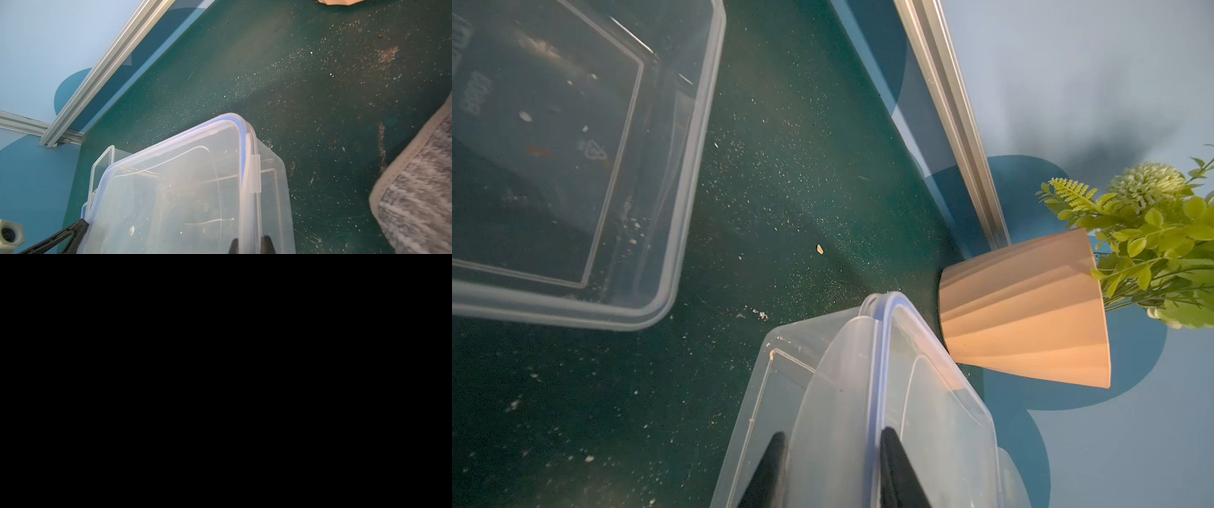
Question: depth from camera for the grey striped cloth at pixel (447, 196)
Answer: 103 mm.

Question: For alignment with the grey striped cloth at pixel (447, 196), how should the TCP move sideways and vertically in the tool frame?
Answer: Right: 114 mm; up: 18 mm.

